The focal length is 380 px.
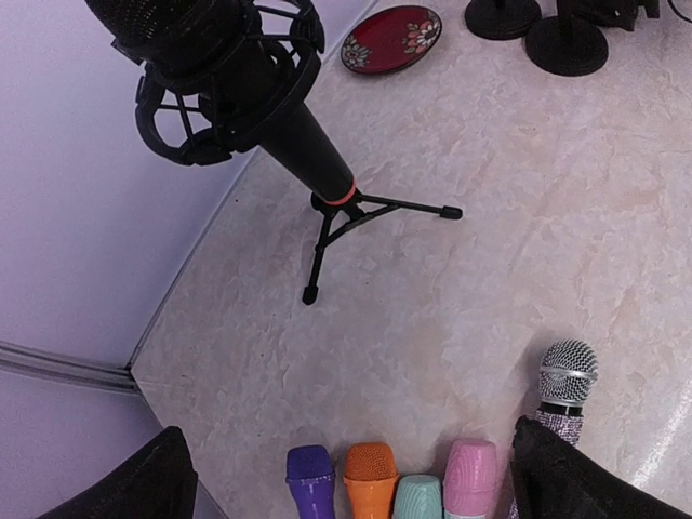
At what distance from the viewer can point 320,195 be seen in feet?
0.936

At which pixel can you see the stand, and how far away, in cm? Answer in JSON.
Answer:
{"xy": [333, 165], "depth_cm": 25.7}

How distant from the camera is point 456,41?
458 millimetres

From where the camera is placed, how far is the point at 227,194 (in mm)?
581

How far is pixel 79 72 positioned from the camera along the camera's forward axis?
34.0 centimetres

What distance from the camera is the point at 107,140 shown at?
408 mm

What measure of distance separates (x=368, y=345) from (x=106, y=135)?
16.18 inches

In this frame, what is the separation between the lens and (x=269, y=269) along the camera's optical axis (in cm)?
47.1

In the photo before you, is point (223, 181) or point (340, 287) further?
point (223, 181)

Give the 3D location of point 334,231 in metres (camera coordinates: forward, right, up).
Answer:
(0.409, -0.013, 0.030)

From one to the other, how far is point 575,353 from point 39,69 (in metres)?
0.604

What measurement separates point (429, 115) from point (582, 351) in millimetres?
320

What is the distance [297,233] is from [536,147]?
0.972ft

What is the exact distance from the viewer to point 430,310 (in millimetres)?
361

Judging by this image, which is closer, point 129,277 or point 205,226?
point 129,277

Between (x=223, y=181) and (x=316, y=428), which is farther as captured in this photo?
(x=223, y=181)

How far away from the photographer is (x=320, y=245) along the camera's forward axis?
391 millimetres

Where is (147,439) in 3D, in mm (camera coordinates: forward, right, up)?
(490, -308, -277)

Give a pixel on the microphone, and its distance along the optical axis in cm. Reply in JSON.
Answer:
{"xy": [243, 92], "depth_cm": 14.6}
